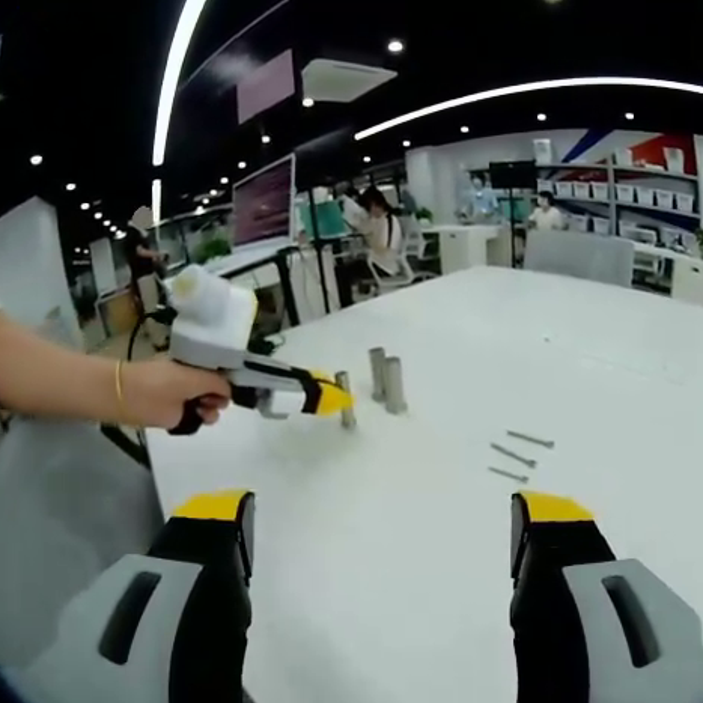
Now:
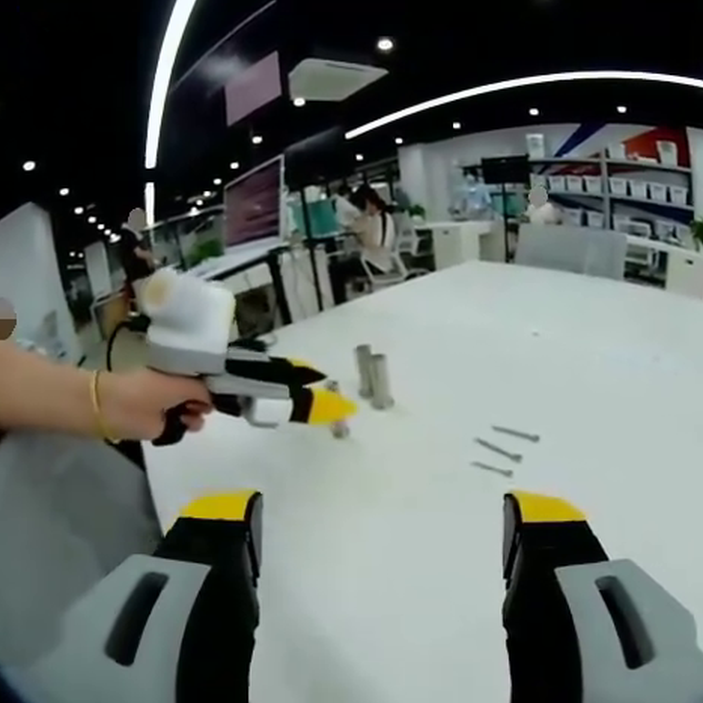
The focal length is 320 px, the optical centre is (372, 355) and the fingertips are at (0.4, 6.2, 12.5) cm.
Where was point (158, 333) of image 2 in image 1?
[183, 326]
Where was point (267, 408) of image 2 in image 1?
[283, 400]
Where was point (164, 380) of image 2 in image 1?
[186, 371]
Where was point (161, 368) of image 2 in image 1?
[184, 359]
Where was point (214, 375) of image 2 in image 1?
[233, 369]
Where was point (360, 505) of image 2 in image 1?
[371, 506]
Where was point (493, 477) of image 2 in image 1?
[507, 483]
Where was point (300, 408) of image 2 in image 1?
[310, 404]
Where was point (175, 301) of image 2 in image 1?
[200, 295]
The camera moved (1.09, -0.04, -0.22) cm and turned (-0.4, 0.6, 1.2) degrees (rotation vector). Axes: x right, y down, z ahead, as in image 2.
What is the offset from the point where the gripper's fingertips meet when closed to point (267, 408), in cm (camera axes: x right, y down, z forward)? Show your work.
In image 1: (283, 400)
Lens distortion: too large to triangulate
Depth by eye ≈ 24.0 cm
Right of the camera ≈ -8.3 cm
Down from the camera ≈ 4.2 cm
From the fingertips = (right, down, depth) - fingertips = (-8.3, 4.2, 24.0) - (0.4, 6.2, 12.5) = (-8.7, -2.0, 11.5) cm
Would the fingertips close on that exact spot? no
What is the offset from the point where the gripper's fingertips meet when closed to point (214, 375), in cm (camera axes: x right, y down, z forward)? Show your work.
In image 1: (233, 369)
Lens distortion: too large to triangulate
Depth by eye ≈ 21.9 cm
Right of the camera ≈ -11.9 cm
Down from the camera ≈ 1.5 cm
From the fingertips = (right, down, depth) - fingertips = (-11.9, 1.5, 21.9) - (0.4, 6.2, 12.5) = (-12.3, -4.7, 9.4) cm
Would the fingertips close on that exact spot? no
